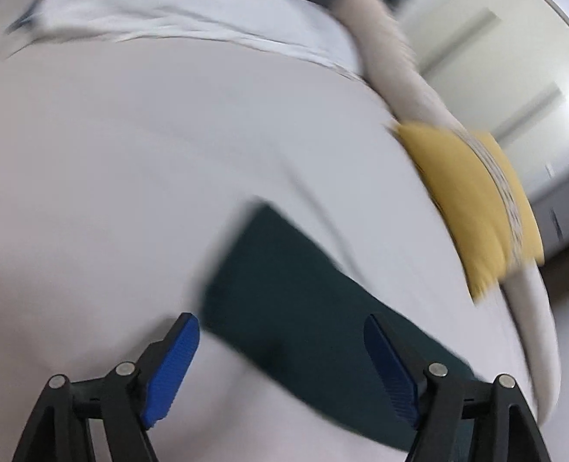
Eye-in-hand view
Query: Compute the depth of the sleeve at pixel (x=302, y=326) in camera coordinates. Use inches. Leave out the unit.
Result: 6.7
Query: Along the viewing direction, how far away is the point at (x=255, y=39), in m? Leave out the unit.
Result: 0.436
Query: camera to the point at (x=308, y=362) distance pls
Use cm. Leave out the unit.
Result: 15.8
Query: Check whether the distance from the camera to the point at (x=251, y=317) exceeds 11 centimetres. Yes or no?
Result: yes
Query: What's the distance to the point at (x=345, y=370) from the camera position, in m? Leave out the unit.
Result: 0.160
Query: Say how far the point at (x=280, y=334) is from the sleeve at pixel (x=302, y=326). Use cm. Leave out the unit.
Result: 1.9
